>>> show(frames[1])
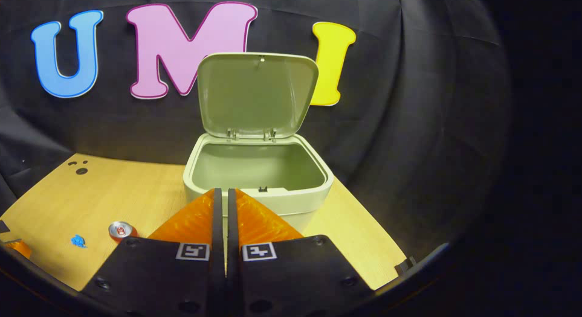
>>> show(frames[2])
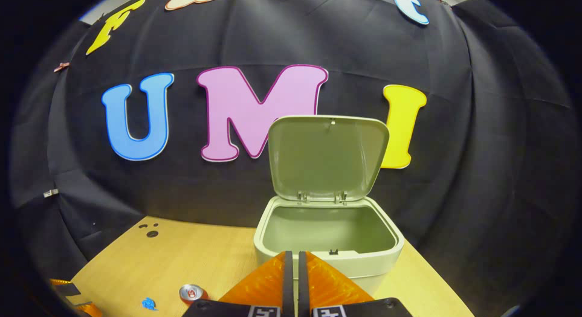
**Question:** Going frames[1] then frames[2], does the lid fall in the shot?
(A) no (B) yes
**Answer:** (B)

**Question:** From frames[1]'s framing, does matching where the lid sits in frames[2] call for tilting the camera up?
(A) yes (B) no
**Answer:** (A)

